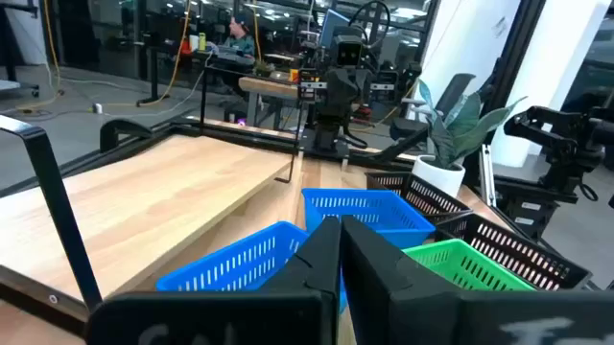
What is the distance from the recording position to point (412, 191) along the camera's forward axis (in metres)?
0.614

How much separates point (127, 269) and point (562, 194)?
95.7 centimetres

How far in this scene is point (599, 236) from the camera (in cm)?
274.3

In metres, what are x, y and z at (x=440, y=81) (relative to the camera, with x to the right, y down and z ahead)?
(1.863, -1.336, 4.409)

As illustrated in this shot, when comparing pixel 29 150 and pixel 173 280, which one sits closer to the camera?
pixel 29 150

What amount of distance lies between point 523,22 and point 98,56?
470.9 centimetres

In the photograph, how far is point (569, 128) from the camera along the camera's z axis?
0.752 m

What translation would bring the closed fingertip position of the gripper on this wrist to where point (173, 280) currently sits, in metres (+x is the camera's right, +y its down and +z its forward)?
(-0.119, 0.064, 0.136)

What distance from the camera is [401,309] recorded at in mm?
53

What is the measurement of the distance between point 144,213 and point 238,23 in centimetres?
381.2

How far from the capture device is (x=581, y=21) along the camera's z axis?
3.149 meters

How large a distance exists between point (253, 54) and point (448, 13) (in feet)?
8.929

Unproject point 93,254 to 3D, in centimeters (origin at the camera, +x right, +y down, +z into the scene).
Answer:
(-18.9, 6.9, 26.8)

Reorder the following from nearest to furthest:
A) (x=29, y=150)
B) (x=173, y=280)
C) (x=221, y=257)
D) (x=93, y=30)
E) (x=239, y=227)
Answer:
(x=29, y=150) < (x=173, y=280) < (x=221, y=257) < (x=239, y=227) < (x=93, y=30)

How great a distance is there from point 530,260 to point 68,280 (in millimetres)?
527

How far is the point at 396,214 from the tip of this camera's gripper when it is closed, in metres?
0.380

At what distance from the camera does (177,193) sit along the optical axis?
393mm

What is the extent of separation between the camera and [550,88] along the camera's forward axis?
3.414 m

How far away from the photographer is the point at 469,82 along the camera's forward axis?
285.9 centimetres

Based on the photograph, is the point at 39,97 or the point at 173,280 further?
the point at 39,97

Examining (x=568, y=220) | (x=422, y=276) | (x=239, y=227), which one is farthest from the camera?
(x=568, y=220)

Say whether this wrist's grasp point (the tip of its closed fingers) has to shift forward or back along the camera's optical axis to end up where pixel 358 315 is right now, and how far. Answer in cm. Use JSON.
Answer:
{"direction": "back", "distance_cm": 2.8}

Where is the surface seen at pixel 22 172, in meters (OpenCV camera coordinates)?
(-1.824, -0.016, 1.949)

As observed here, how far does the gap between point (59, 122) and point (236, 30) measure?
1997 mm

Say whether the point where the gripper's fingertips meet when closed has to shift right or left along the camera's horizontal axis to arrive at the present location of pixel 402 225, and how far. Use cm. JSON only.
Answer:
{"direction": "right", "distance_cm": 12.5}

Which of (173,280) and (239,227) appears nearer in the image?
(173,280)

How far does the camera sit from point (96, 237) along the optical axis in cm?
29.0
